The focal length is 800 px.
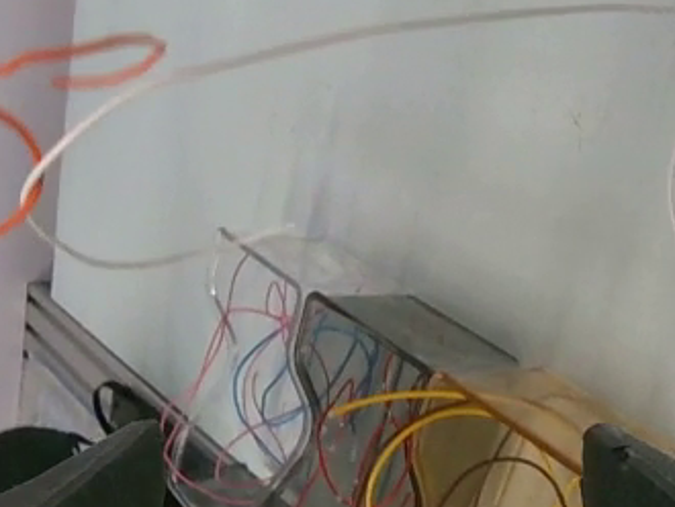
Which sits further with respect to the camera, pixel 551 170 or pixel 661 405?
pixel 551 170

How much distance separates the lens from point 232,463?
527mm

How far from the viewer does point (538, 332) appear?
34.0 centimetres

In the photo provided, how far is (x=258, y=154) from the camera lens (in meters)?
0.50

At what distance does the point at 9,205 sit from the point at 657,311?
2.081 feet

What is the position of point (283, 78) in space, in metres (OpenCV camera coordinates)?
(-0.032, -0.101, 0.478)

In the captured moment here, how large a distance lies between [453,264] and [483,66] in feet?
0.30

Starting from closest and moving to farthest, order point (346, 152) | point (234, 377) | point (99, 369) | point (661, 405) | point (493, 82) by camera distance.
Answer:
point (661, 405) → point (493, 82) → point (346, 152) → point (234, 377) → point (99, 369)

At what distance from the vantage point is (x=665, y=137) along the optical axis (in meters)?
0.30

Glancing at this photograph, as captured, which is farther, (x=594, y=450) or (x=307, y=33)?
(x=307, y=33)

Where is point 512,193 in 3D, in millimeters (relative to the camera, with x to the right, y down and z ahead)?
(76, -27, 352)

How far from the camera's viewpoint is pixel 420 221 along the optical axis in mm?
394

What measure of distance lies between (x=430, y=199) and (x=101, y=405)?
1.130ft

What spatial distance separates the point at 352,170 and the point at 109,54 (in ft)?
1.02

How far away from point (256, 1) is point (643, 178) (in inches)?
11.13

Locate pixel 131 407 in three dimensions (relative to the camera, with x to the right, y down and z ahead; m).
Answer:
(-0.153, 0.113, 0.585)

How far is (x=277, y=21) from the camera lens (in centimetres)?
48.2

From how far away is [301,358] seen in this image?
36.6cm

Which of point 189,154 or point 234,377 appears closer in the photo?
point 234,377

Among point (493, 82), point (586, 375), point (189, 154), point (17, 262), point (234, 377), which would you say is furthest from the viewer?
point (17, 262)

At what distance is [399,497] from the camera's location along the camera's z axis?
0.34 m

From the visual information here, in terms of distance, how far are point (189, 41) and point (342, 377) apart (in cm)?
30.4

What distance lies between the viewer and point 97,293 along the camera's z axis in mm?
680
